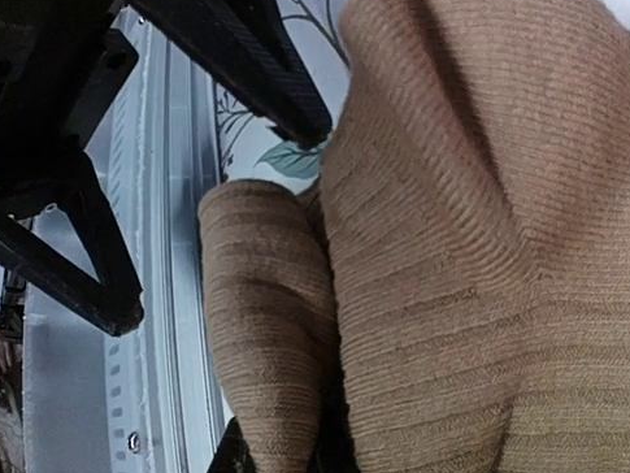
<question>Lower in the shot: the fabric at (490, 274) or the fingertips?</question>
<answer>the fingertips</answer>
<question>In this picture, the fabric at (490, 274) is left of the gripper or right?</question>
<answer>right</answer>
